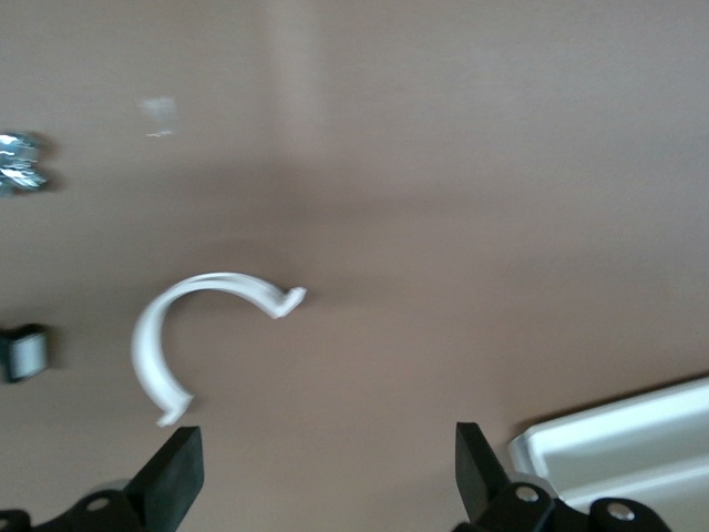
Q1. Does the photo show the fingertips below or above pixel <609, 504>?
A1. Above.

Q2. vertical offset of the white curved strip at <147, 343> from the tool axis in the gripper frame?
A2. 30 mm down.

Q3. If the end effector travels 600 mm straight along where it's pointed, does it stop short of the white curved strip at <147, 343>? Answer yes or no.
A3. No.

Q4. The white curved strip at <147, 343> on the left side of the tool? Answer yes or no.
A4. Yes.

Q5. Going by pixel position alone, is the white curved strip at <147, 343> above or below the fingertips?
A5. Above.

